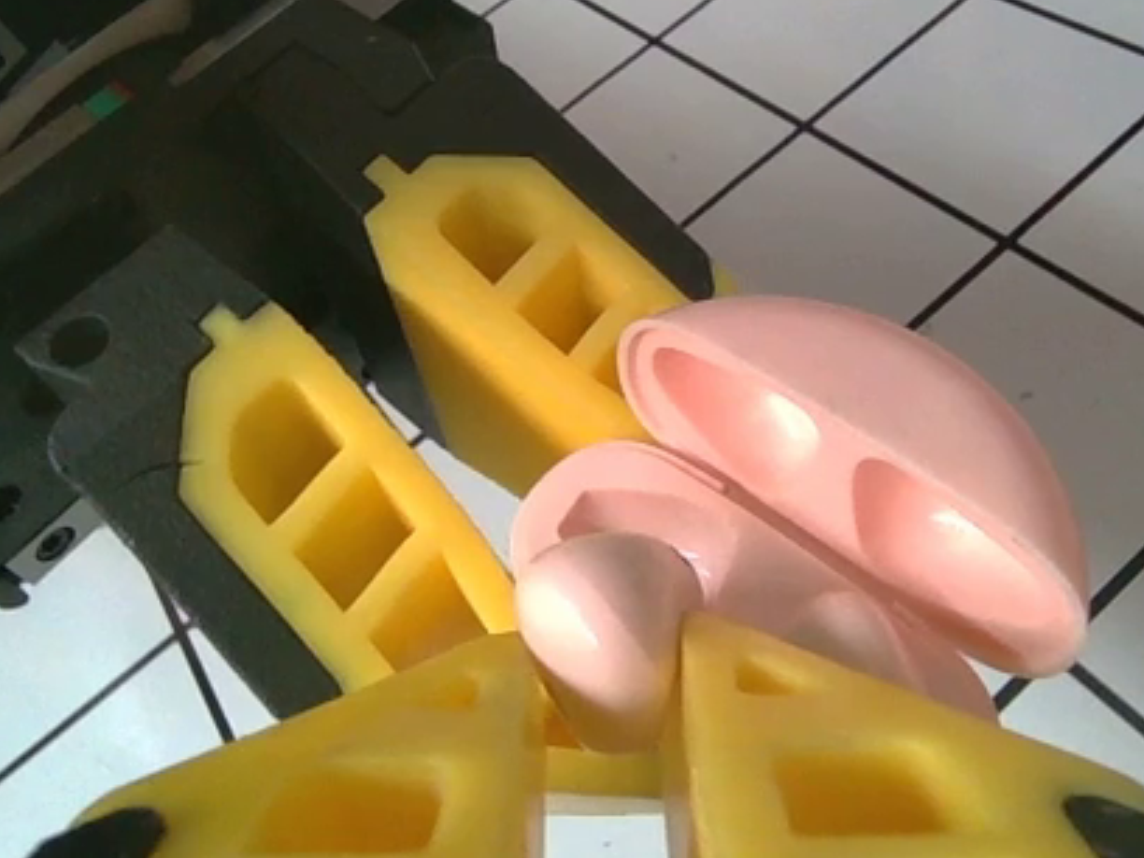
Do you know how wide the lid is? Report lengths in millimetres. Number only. 22
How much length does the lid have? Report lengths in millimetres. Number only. 41
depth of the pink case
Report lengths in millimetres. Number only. 99
